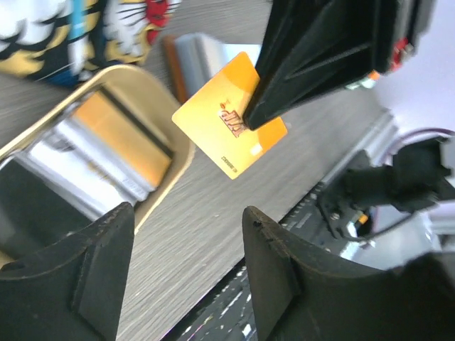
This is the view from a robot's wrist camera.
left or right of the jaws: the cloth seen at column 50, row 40 left
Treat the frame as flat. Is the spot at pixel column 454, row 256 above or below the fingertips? Below.
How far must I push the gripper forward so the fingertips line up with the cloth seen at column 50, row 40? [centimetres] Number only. 13
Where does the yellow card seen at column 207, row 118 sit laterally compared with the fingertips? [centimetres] right 1
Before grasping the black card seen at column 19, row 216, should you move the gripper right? No.
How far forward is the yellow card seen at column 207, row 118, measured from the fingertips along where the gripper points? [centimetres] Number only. 5
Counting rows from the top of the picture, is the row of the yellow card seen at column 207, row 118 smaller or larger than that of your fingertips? Smaller.
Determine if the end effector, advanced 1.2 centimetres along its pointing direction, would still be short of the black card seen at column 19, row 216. Yes.
